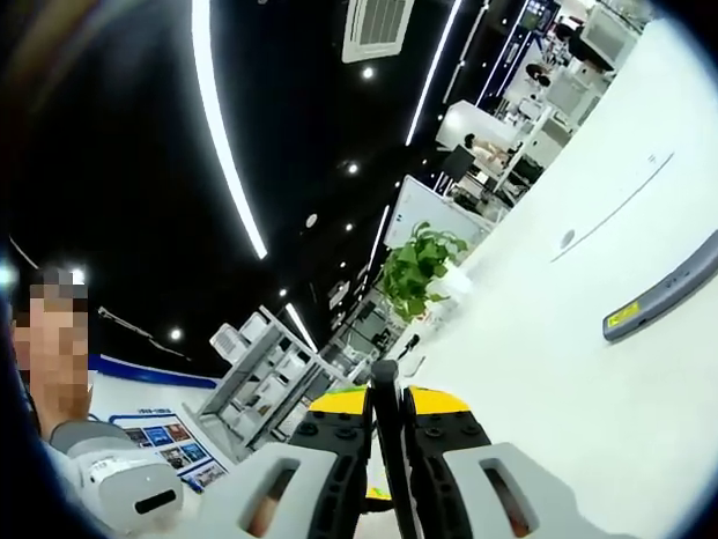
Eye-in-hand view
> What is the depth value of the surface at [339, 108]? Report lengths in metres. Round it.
About 2.66 m.
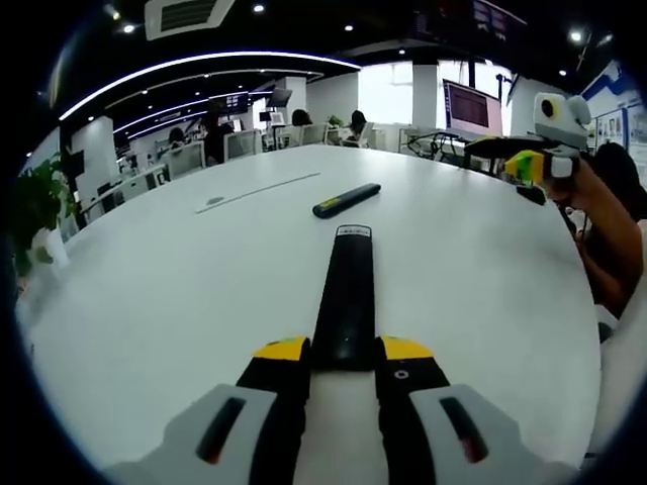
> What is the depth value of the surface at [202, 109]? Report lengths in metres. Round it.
About 4.24 m.
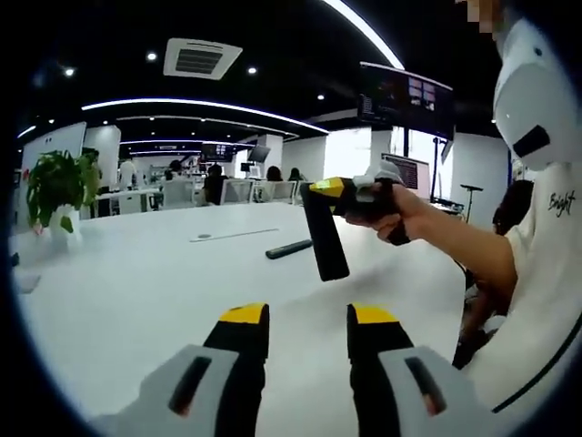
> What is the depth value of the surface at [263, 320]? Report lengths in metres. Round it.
About 0.09 m.
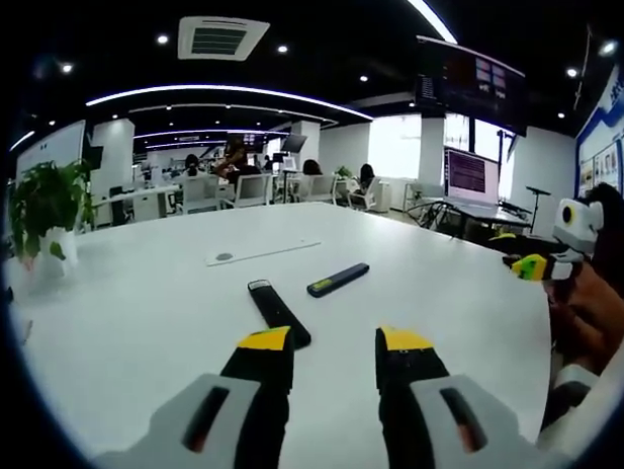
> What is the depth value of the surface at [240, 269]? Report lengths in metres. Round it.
About 0.40 m.
